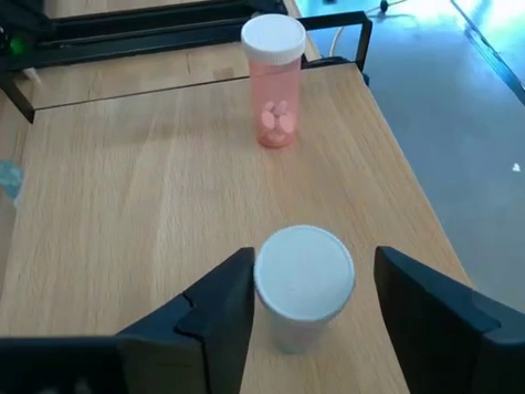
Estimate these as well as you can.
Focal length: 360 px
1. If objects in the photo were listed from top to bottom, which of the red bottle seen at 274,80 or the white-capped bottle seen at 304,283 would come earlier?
the red bottle
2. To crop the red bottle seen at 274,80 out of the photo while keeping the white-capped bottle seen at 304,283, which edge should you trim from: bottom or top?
top
